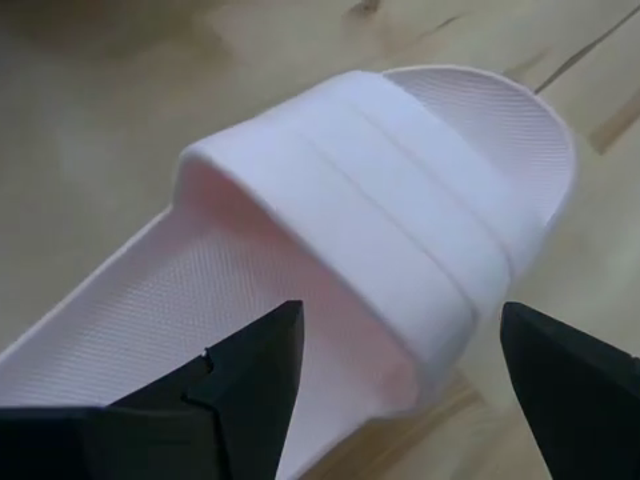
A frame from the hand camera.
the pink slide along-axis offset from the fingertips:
1.0cm.
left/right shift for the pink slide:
Left 0.9cm.
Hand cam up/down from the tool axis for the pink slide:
Up.
